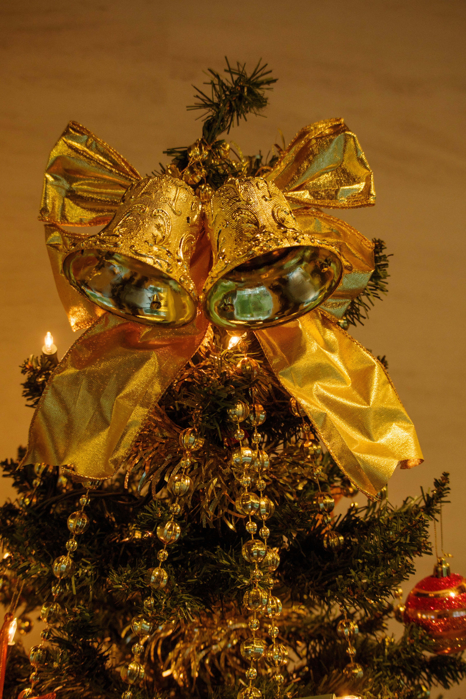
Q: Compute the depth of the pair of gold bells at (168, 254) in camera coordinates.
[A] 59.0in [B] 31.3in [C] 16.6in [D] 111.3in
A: C
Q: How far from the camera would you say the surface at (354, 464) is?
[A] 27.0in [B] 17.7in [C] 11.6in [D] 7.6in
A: B
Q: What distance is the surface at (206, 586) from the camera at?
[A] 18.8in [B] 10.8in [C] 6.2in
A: A
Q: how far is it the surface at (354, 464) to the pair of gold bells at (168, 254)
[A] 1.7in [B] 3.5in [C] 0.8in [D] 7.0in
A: D
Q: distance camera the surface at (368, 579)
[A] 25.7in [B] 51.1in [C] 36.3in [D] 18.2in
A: D
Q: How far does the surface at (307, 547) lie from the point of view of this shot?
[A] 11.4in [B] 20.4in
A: B
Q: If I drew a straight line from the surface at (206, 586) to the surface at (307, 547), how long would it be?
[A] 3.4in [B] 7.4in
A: A
